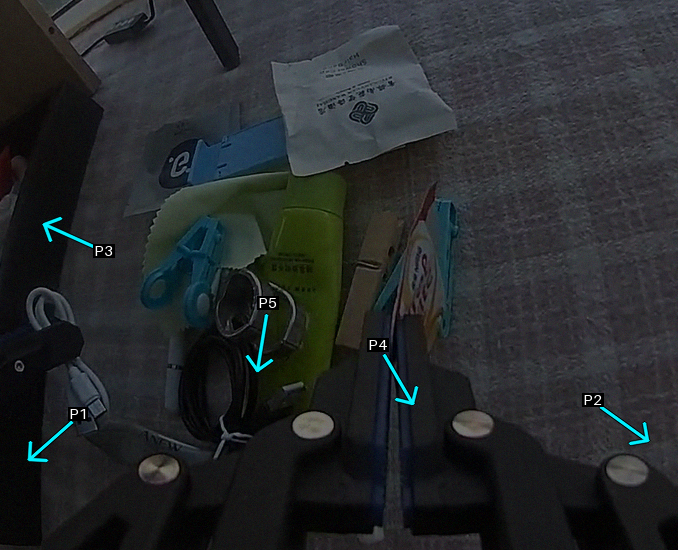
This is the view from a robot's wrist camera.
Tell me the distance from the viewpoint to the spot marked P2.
About 14.5 cm.
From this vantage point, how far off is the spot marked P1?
About 27.8 cm.
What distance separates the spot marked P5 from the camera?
About 20.4 cm.
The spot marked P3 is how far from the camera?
About 32.0 cm.
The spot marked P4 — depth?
About 8.9 cm.
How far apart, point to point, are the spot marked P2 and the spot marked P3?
About 37.8 cm.
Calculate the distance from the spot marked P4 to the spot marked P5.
About 12.5 cm.
